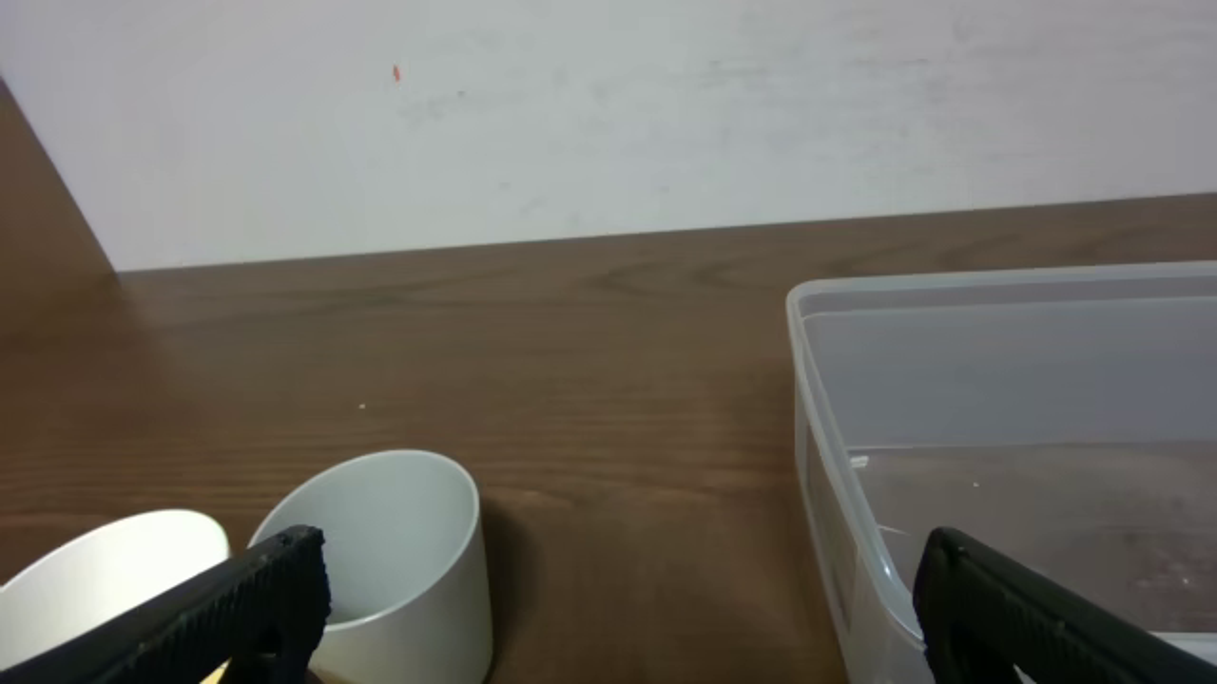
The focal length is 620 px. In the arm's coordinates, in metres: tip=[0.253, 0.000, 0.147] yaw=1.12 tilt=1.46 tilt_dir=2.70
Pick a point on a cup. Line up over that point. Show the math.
Cup: pixel (390, 502)
Spot straight below the gripper: below the picture
Error right in the picture: about -0.097 m
Error up in the picture: about 0.112 m
Picture right, in the arm's axes = (cos(yaw), sin(yaw)) = (cos(1.12), sin(1.12)) = (0.436, 0.900)
Picture up, in the arm's axes = (-sin(yaw), cos(yaw)) = (-0.900, 0.436)
Move = error right * picture right + error up * picture up = -0.097 * (0.436, 0.900) + 0.112 * (-0.900, 0.436) = (-0.143, -0.038) m
Goal = tip + move = (0.253, 0.000) + (-0.143, -0.038) = (0.110, -0.038) m
Distance to move = sqrt((-0.143)^2 + (-0.038)^2) = 0.148 m
Lined up already (within 0.02 m)? 0.148 >= 0.02, so no
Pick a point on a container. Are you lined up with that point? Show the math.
Container: pixel (1008, 388)
Spot straight below the gripper: below the picture
Error right in the picture: about 0.188 m
Error up in the picture: about 0.185 m
Picture right, in the arm's axes = (cos(yaw), sin(yaw)) = (cos(1.12), sin(1.12)) = (0.436, 0.900)
Picture up, in the arm's axes = (-sin(yaw), cos(yaw)) = (-0.900, 0.436)
Move = error right * picture right + error up * picture up = 0.188 * (0.436, 0.900) + 0.185 * (-0.900, 0.436) = (-0.085, 0.250) m
Goal = tip + move = (0.253, 0.000) + (-0.085, 0.250) = (0.168, 0.250) m
Distance to move = sqrt((-0.085)^2 + 0.250^2) = 0.264 m
Lined up (within 0.02 m)? 0.264 >= 0.02, so no
